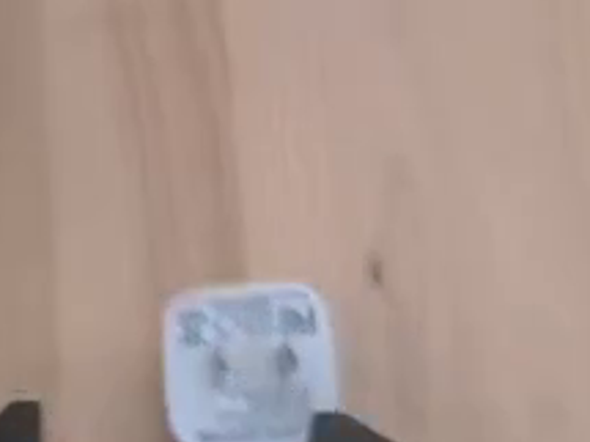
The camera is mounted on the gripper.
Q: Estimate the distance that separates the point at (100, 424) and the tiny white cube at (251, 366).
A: 5.1 cm
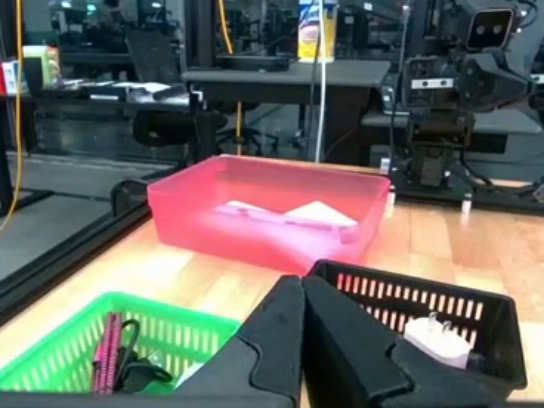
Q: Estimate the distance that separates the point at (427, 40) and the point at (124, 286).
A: 48.0 cm
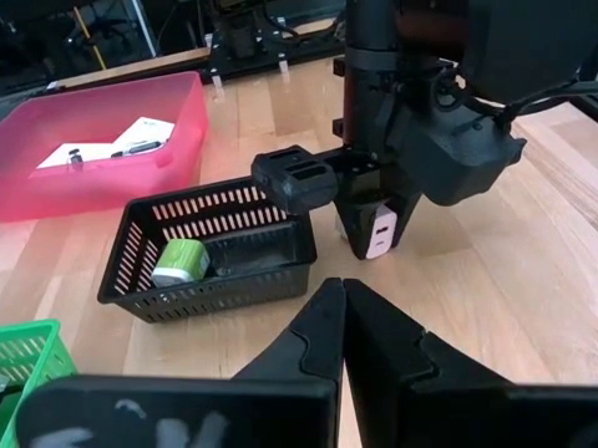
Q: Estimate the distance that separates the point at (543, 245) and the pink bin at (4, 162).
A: 57.9 cm
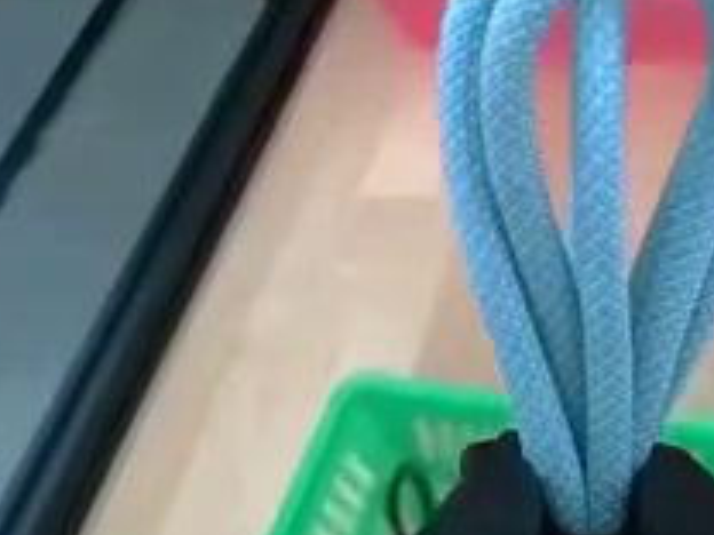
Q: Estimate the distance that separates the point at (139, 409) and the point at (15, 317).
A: 148.8 cm
